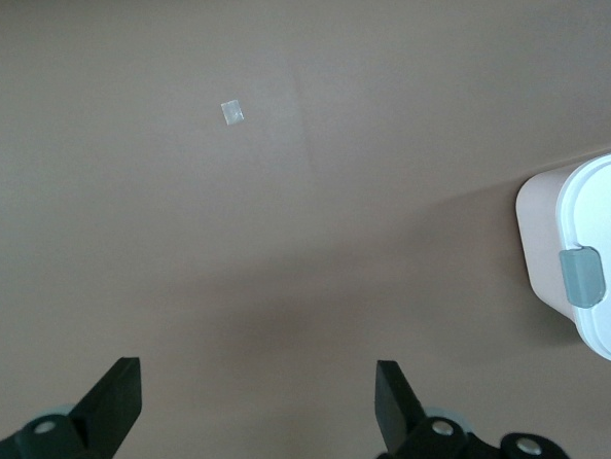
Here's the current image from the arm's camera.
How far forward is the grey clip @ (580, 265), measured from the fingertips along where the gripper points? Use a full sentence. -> The forward offset of the grey clip @ (580, 265) from the gripper's fingertips along the gripper's pointing direction is 25.7 centimeters.
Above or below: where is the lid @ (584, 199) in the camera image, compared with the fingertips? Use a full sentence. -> The lid @ (584, 199) appears above the fingertips in the camera image.
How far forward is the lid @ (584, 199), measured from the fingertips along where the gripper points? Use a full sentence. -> The forward offset of the lid @ (584, 199) from the gripper's fingertips along the gripper's pointing direction is 26.2 centimeters.
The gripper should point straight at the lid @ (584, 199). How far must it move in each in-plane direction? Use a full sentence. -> Lining the jaws up with the lid @ (584, 199) requires a translation of 32.8 centimeters to the right and 6.0 centimeters up.
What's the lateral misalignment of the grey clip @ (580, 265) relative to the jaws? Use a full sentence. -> The sideways correction needed to align the end effector with the grey clip @ (580, 265) is 32.5 centimeters to the right.
